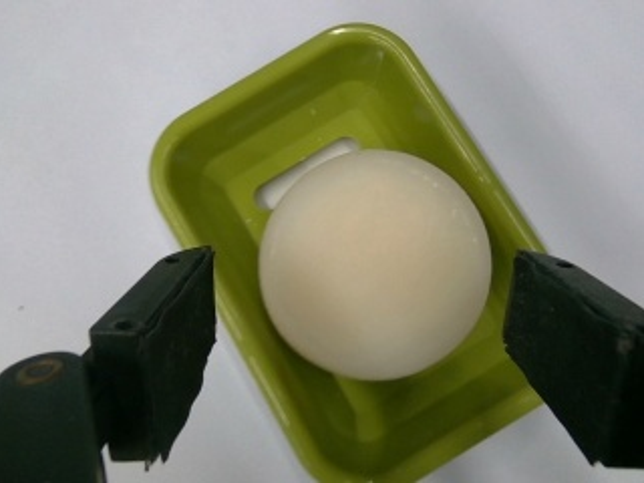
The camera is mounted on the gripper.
Q1. Measure how far the green soap dish at pixel (224,151) and the point at (377,166) are from each other.
A1. 57mm

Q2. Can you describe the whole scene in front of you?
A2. A green rectangular dish with rounded corners lies at an angle on a plain white surface, with a smooth, round, cream-coloured object resting in it. A slot in the bottom of the dish is partly visible beside the round object. Dark gripper fingers reach in from the left and right edges of the view.

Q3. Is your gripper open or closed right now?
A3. It is open.

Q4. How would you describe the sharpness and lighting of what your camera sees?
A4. Slightly soft and grainy, but evenly lit.

